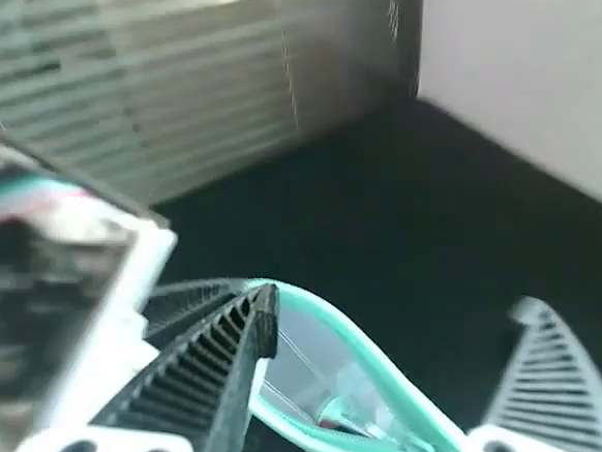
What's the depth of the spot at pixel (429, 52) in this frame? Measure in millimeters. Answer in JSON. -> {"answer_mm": 735}
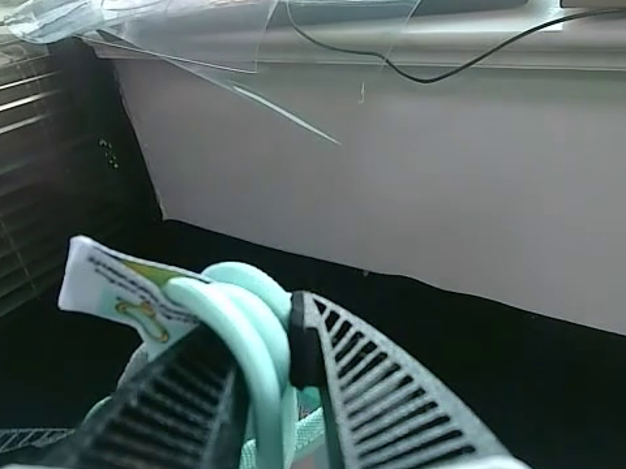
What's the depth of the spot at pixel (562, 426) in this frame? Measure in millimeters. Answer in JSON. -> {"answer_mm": 467}
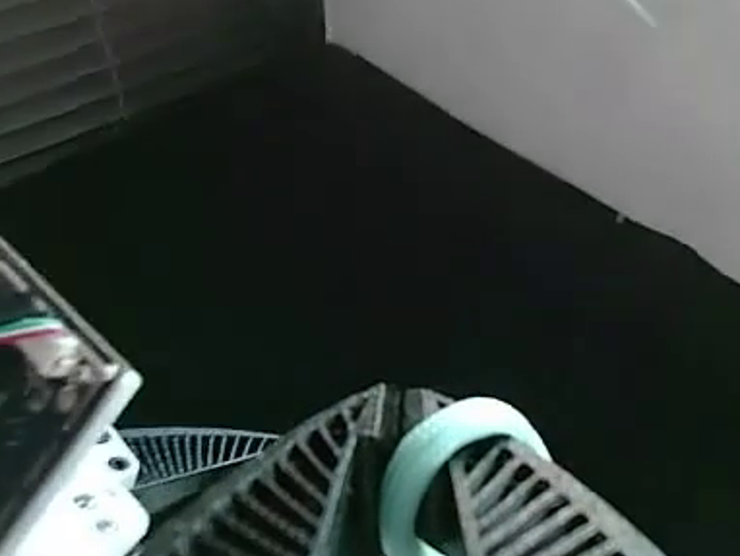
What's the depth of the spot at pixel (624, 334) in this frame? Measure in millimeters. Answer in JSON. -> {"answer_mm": 566}
